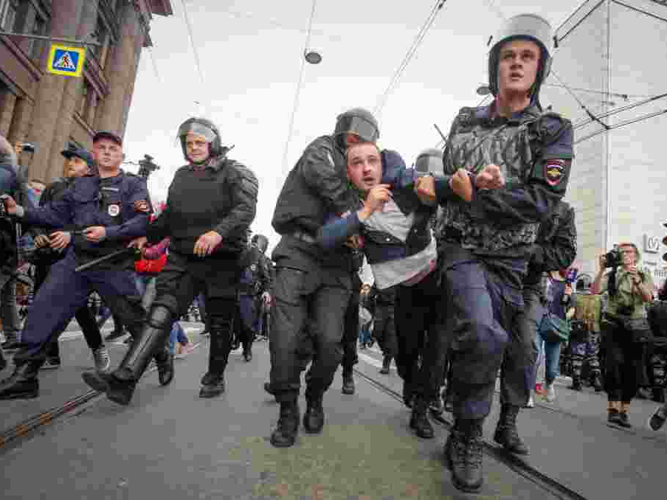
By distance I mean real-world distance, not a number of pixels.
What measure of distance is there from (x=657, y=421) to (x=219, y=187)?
4.16 meters

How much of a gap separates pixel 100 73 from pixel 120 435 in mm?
28545

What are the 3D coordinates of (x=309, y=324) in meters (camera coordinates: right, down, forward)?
(-0.14, 0.44, 2.50)

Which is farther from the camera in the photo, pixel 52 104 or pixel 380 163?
pixel 52 104

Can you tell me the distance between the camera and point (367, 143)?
2528mm

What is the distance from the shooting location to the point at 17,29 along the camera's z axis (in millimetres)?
17590

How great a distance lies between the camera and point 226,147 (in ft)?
11.4

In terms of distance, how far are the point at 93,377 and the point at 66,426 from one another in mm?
435

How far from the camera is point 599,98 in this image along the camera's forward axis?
1760 cm

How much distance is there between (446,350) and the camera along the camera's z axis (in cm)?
300

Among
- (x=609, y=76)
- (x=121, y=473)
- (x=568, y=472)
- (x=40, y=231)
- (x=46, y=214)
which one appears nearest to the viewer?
(x=121, y=473)

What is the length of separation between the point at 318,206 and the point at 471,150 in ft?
2.98

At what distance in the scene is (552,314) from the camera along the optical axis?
18.6 feet

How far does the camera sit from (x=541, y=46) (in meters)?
2.23

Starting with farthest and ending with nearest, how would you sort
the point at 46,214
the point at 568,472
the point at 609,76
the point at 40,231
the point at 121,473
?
the point at 609,76 > the point at 40,231 > the point at 46,214 > the point at 568,472 > the point at 121,473

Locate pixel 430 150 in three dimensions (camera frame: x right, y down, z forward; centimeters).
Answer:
(114, -118, 495)

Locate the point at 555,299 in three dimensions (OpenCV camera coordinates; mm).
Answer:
(3307, 728, 6202)

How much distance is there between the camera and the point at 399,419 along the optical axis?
3029 millimetres

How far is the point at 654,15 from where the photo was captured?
728 inches

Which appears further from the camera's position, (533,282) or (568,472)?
(533,282)

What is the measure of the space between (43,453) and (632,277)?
496 cm

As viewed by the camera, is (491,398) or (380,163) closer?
(491,398)

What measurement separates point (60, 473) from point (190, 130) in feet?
7.80
